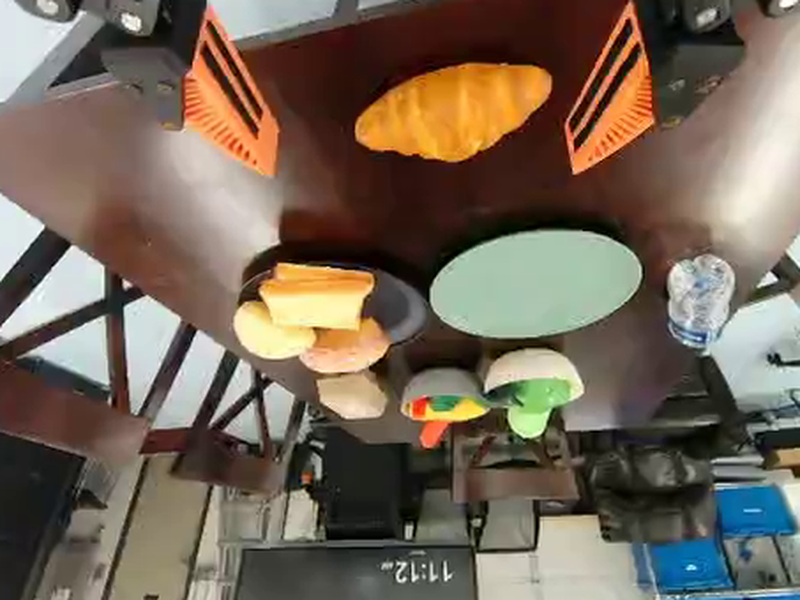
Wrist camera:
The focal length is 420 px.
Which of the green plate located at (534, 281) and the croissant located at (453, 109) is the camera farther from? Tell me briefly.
The green plate is the more distant one.
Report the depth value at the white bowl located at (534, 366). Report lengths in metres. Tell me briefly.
About 0.669 meters.
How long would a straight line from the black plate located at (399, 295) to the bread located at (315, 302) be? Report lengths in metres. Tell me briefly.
Estimated: 0.119 meters.
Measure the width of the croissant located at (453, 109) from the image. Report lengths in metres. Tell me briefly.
Approximately 0.065 meters.
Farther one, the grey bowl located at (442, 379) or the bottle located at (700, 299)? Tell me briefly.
The grey bowl, I'd say.
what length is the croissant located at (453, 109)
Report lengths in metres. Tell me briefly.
close to 0.124 meters
